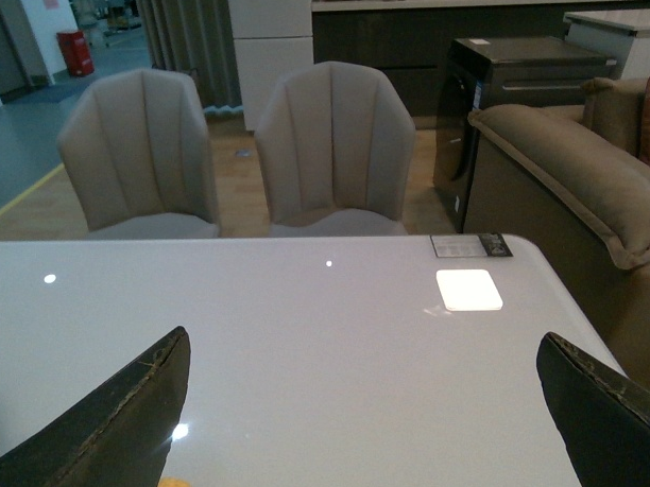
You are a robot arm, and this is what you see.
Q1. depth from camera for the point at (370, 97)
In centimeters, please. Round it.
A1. Around 115 cm.

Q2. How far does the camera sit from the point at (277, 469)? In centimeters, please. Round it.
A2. The camera is 44 cm from the point at (277, 469).

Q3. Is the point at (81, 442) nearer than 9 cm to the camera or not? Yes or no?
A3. Yes

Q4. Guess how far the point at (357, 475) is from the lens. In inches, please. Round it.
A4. The depth is 17 in.

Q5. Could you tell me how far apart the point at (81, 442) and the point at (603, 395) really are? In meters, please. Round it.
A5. Around 0.09 m.

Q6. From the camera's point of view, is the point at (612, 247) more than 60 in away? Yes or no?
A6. No

